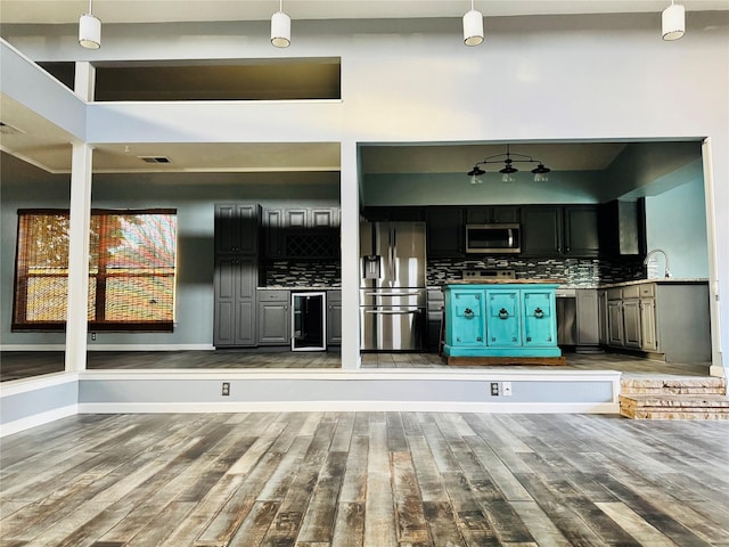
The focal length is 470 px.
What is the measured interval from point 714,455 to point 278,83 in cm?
594

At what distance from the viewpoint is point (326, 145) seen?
4.45 meters

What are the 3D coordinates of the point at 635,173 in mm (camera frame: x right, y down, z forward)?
(3656, -1347, 6410)

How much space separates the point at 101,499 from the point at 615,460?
8.92 ft

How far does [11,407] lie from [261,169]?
3.10 meters

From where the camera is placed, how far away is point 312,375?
4.18m

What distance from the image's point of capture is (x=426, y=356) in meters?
5.95

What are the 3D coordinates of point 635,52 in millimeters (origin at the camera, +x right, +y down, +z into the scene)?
(2440, -1988, 4277)

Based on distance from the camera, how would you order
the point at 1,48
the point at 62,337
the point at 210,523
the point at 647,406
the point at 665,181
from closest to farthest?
the point at 210,523, the point at 1,48, the point at 647,406, the point at 665,181, the point at 62,337

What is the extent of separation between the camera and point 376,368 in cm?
438

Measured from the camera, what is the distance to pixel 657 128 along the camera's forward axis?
4215 mm

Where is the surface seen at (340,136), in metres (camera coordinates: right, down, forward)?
(-0.22, -1.26, 4.36)

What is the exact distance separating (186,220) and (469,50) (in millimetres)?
5025

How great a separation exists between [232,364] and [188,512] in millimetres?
3319

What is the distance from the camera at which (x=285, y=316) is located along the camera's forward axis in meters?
6.97

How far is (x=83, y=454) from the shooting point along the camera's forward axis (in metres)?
2.92

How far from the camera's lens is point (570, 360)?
547 cm

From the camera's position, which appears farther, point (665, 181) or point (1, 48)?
point (665, 181)

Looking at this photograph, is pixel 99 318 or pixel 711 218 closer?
pixel 711 218

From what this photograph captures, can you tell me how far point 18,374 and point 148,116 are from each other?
2746mm

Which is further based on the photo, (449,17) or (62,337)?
(62,337)

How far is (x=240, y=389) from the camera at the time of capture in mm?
4219

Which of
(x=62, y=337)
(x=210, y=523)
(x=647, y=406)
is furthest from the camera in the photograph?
(x=62, y=337)
